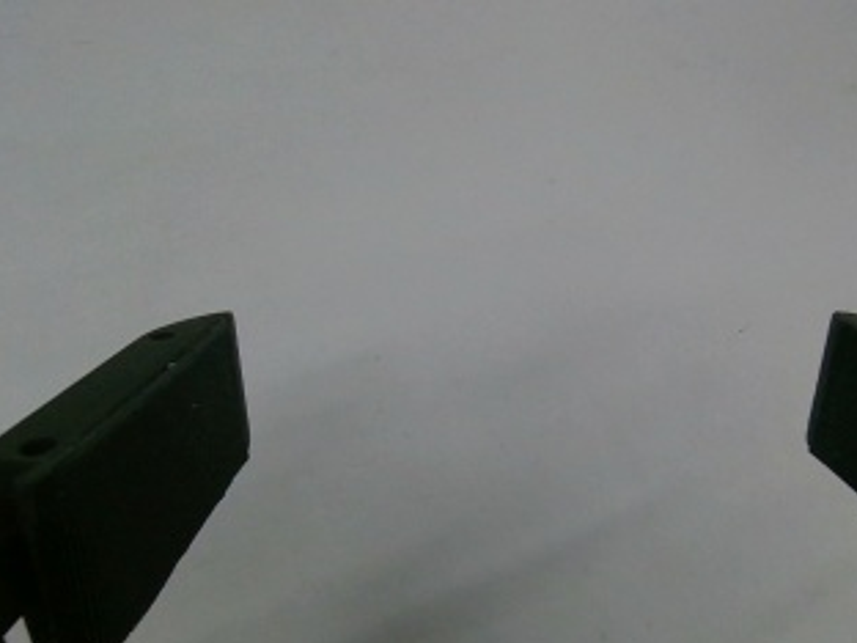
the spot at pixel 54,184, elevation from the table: 0.0 centimeters
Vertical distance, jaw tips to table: 4.3 centimeters
